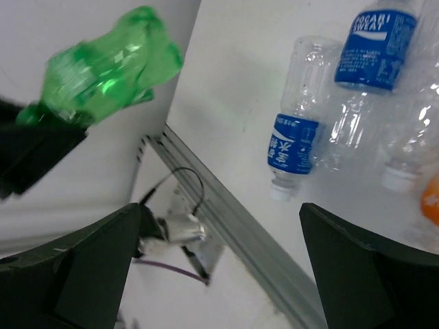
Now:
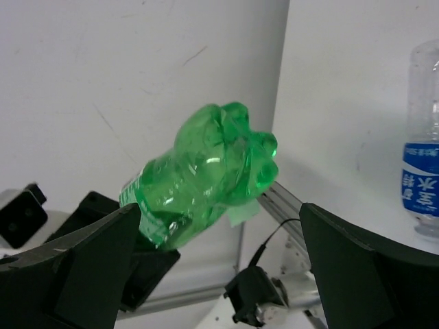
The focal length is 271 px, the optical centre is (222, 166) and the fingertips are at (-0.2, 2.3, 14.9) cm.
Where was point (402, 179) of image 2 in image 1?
[270, 142]
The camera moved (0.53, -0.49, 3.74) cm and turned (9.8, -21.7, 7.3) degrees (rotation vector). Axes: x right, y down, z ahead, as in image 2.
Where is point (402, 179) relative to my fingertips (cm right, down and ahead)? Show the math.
In image 1: (270, 142)
Lens distortion: small, but there's too little parallax to triangulate reliably
Depth by eye ≈ 27.6 cm
Right of the camera ≈ 18.6 cm
Down from the camera ≈ 1.4 cm
Offset = (right, down, depth) - fingertips = (18.6, 1.4, 27.6) - (-0.2, 2.3, 14.9) = (18.8, -0.9, 12.7) cm
Would the fingertips close on that exact spot? no
